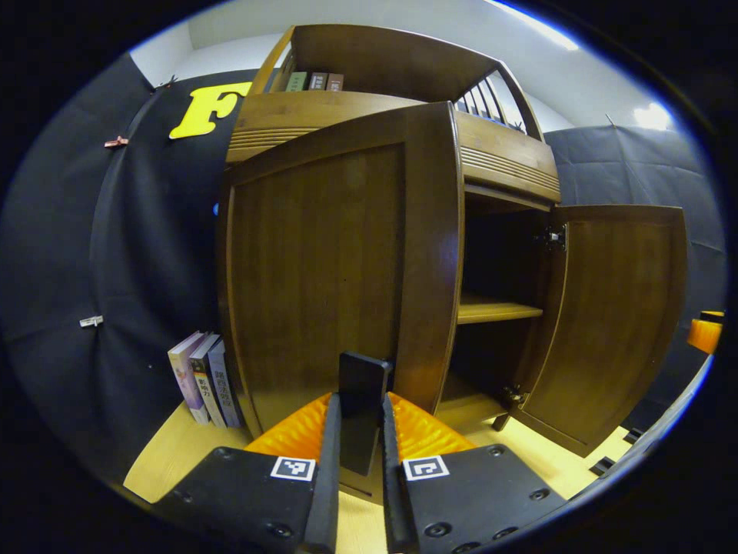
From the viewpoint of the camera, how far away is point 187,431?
1.164 ft

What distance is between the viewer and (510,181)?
32.2 centimetres

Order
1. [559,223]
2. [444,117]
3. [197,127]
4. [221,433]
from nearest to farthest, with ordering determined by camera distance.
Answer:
[444,117], [559,223], [221,433], [197,127]

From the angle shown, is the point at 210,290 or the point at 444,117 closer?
the point at 444,117

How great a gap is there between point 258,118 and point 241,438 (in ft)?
2.383

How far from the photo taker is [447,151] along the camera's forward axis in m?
0.113

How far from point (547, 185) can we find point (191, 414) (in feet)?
3.323

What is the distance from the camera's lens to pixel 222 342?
486 millimetres

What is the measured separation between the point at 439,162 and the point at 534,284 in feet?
1.422

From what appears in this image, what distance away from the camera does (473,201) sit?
1.342ft

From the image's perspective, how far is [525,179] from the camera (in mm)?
327

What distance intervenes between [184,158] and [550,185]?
1005 millimetres

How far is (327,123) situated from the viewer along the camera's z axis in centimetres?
26.8

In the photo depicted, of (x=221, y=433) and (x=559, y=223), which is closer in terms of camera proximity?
(x=559, y=223)

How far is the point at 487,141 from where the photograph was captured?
1.017ft

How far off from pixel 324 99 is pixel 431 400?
1.343 ft

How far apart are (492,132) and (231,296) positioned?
487 mm

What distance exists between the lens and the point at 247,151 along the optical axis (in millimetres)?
251

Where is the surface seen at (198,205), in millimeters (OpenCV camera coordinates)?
(-526, -255, 602)

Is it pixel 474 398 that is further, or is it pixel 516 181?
pixel 474 398

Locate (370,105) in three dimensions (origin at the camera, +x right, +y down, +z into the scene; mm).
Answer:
(6, -283, 275)

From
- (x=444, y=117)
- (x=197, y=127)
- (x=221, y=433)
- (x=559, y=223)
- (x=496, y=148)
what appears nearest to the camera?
(x=444, y=117)

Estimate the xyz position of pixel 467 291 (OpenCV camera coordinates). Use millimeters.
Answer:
(252, 40, 589)
